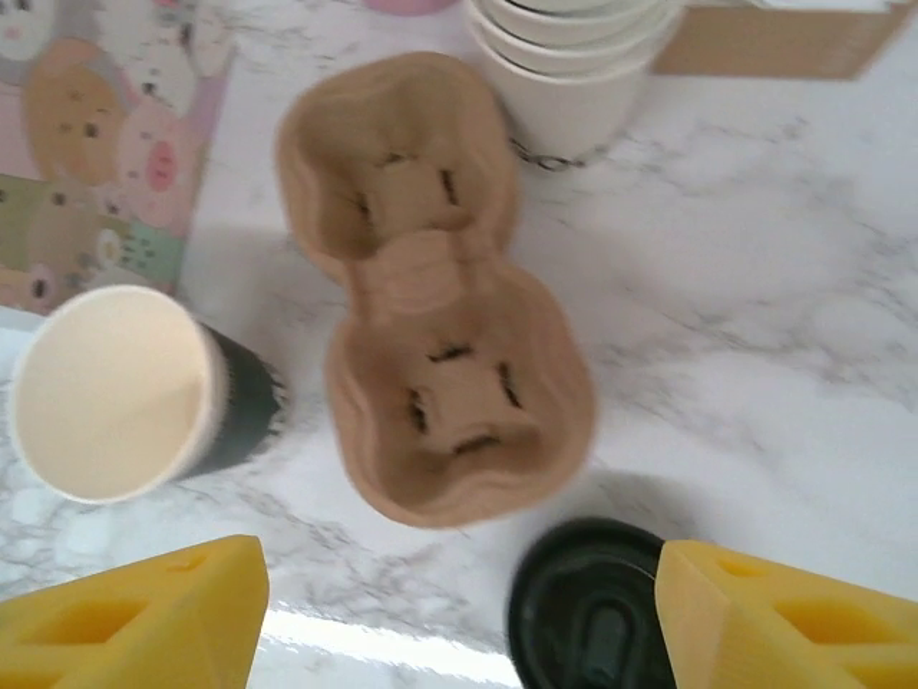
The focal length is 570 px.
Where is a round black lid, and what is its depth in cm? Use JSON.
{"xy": [581, 617], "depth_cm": 23.6}
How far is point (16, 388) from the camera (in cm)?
23.2
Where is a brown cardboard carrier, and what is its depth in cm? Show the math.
Location: (464, 401)
Opposite edges: (366, 67), (494, 515)
Size in the image = √((494 − 366)² + (515 − 67)²) = 466 px
Actual size ≈ 21.2 cm
Depth = focal length × actual size ÷ size in the image = 570 × 21.2 ÷ 466 = 25.9 cm
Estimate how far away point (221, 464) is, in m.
0.272
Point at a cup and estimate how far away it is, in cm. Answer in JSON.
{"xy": [132, 398], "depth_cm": 28.4}
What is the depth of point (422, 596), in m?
0.302
